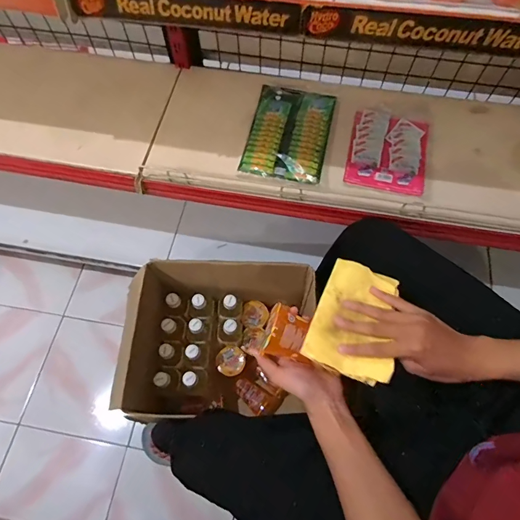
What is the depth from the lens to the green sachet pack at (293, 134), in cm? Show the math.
Edge pixels: (296, 89), (278, 177)
True size across the view ≈ 19.8 cm
Apparent size = √((296 − 278)² + (177 − 89)²) = 90 px
Focal length ≈ 360 px
Distance from the camera = focal length × true size / apparent size = 360 × 19.8 / 90 = 79.2 cm
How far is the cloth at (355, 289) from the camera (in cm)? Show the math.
Edge pixels: (382, 274), (343, 375)
True size across the view ≈ 13.6 cm
Apparent size = √((382 − 343)² + (375 − 274)²) = 108 px
Distance from the camera = focal length × true size / apparent size = 360 × 13.6 / 108 = 45.3 cm
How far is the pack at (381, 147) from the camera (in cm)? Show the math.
Edge pixels: (349, 146), (426, 160)
True size across the view ≈ 16.8 cm
Apparent size = √((426 − 349)² + (160 − 146)²) = 78 px
Distance from the camera = focal length × true size / apparent size = 360 × 16.8 / 78 = 77.5 cm
